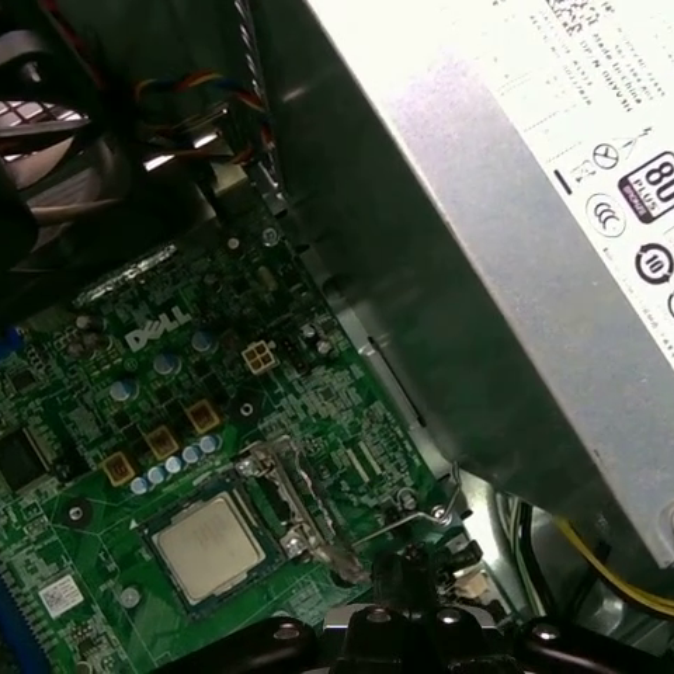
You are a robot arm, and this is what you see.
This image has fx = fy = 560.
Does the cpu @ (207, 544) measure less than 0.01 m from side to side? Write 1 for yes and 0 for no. 0
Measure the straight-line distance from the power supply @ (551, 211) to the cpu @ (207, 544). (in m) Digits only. 0.179
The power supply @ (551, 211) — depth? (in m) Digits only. 0.089
